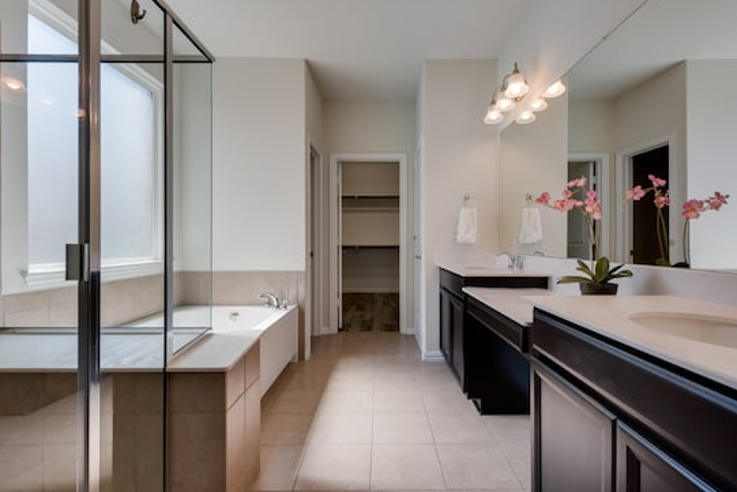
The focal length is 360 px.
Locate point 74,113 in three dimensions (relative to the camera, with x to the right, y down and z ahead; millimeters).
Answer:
(-995, -449, 1234)

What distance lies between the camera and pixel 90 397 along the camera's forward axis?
1121 mm

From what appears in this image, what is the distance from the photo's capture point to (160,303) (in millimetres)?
1507

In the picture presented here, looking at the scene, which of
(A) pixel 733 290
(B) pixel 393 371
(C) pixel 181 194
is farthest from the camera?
(B) pixel 393 371

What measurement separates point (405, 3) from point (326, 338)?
321 cm

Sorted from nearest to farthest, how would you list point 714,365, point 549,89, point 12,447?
point 714,365
point 12,447
point 549,89

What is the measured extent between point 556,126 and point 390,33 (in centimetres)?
154

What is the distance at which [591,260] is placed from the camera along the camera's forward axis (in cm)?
187

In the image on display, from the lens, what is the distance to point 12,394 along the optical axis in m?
1.32

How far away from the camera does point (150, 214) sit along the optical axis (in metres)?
1.72

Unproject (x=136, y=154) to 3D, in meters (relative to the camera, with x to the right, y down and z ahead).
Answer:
(-1.11, -0.44, 1.74)

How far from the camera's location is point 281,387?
275 centimetres

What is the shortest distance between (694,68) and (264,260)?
3020 millimetres

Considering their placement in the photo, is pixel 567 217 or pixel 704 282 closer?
pixel 704 282

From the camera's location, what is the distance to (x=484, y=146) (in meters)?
3.27

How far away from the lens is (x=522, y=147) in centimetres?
272

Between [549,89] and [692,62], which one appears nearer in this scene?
[692,62]

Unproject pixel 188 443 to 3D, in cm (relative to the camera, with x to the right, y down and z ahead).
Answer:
(-65, 71, 133)

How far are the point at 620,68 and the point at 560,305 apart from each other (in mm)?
1257

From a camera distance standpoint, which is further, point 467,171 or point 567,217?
point 467,171

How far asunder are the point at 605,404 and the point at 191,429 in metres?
1.34

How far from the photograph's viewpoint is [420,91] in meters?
3.62

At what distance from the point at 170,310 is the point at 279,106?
7.61 ft
